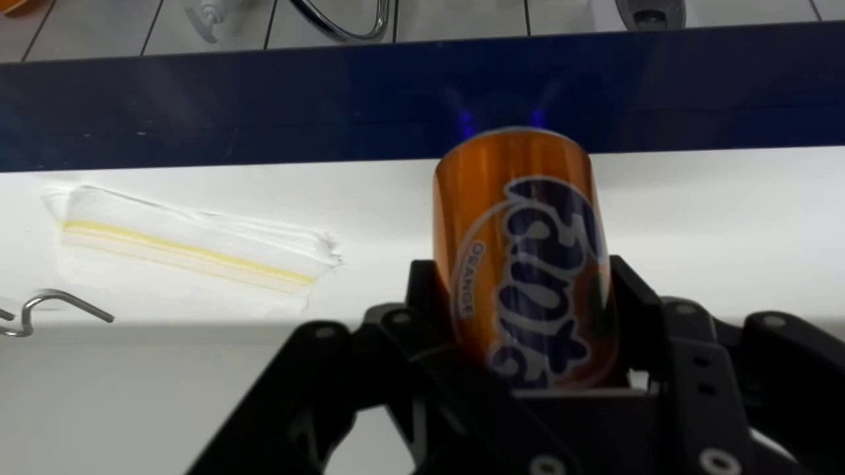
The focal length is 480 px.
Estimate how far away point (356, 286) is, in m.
0.354
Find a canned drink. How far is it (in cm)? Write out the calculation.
Pixel: (521, 257)
Edges: (437, 276), (606, 251)
Size in the image = √((606 − 437)² + (276 − 251)²) = 171 px
Real size ≈ 5.0 cm
Depth = focal length × real size ÷ size in the image = 480 × 5.0 ÷ 171 = 14.0 cm
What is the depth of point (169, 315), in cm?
42.5
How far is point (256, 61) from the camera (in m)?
0.250
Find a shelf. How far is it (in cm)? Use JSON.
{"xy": [726, 225], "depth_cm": 26.3}
